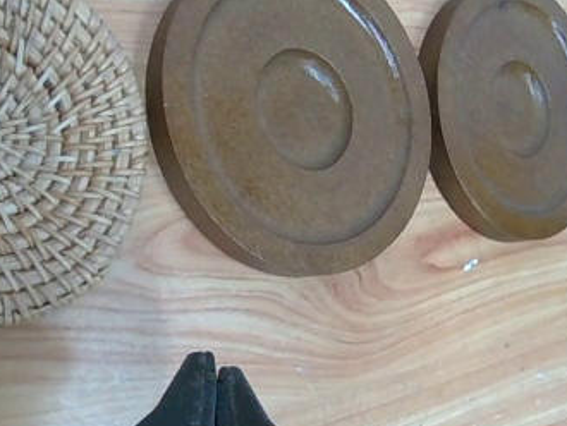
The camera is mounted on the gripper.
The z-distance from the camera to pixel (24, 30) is 17.9 centimeters.
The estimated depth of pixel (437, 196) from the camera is 27.6 centimeters.
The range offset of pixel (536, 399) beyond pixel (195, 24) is 9.6 centimeters.
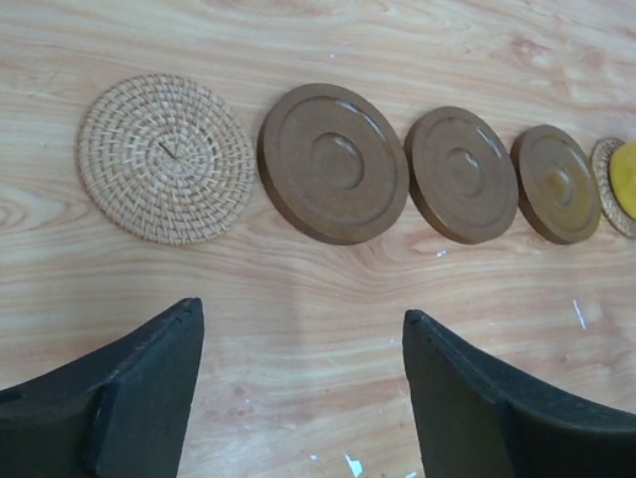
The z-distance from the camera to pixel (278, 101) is 30.4 centimeters.
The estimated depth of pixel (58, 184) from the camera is 23.9 centimeters.
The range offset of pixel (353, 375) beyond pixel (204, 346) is 3.9 centimeters.
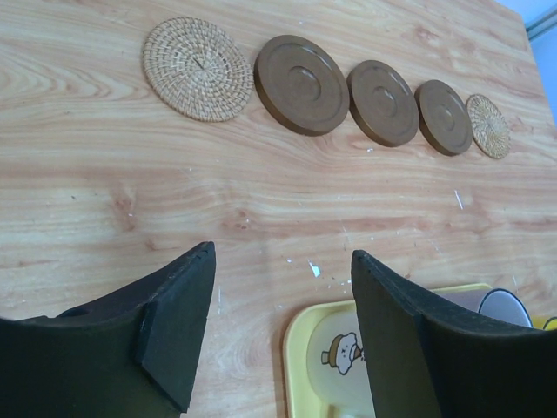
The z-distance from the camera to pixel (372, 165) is 38.1 centimeters.
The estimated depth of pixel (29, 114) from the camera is 22.9 centimeters.
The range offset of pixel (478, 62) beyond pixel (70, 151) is 33.1 centimeters.
